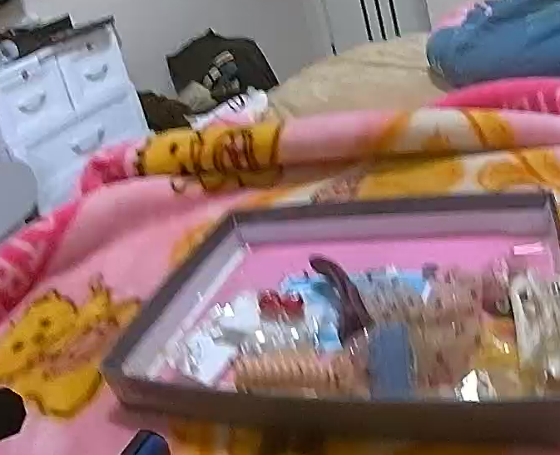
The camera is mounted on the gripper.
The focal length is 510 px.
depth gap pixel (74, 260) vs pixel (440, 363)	13.1 in
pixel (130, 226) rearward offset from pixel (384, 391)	14.2 in
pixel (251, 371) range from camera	11.2 in
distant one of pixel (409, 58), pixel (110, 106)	Pixel (110, 106)
